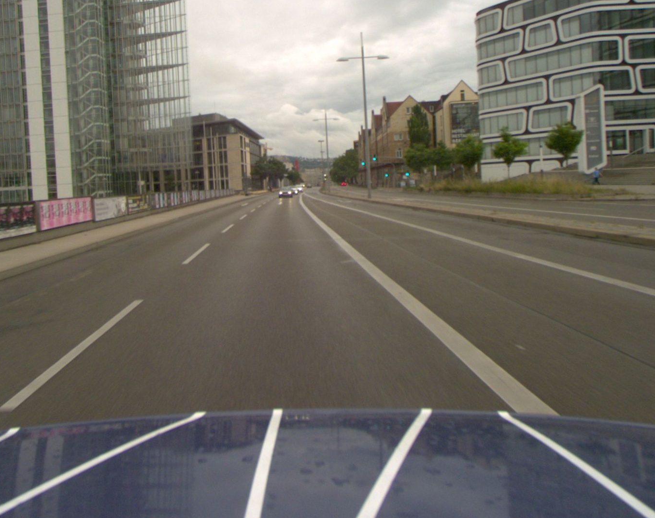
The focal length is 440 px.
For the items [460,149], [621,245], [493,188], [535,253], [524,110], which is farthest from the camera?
[524,110]

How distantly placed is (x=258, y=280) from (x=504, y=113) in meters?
62.3

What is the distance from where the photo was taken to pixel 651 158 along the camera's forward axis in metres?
45.1

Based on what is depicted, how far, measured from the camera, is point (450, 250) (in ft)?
34.4

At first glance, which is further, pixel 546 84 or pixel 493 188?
pixel 546 84

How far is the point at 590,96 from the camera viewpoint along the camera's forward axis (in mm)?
45299

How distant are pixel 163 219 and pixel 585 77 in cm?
5450

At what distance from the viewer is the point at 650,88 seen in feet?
176

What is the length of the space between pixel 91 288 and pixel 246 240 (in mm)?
6062

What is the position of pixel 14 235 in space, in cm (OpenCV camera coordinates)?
(-813, -59, 1055)

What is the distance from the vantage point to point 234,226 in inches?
698

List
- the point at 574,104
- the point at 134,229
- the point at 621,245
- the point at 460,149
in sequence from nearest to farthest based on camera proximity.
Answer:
the point at 621,245 → the point at 134,229 → the point at 460,149 → the point at 574,104

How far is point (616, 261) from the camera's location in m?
8.84

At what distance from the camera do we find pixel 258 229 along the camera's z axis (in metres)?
16.1

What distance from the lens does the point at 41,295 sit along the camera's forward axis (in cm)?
691

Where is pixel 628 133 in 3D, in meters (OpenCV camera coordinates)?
(34.86, -15.08, 54.42)

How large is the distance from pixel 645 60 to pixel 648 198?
122ft

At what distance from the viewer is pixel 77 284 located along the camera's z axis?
759cm

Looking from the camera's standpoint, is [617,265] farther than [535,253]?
No

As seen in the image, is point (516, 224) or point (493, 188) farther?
point (493, 188)

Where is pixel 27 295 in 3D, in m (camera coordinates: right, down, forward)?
(-4.99, 0.61, 6.91)

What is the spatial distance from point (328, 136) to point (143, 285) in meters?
68.6

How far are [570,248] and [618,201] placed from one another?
63.9ft
